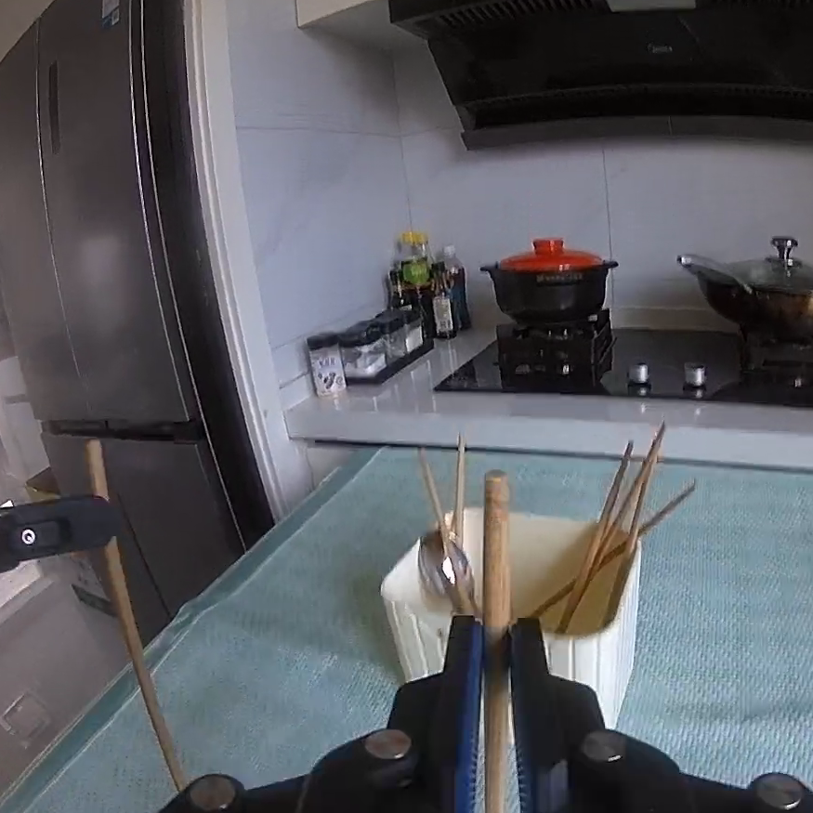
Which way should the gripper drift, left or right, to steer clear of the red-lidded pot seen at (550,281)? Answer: Left
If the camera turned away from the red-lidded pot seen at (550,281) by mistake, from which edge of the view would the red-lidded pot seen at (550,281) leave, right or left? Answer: Right
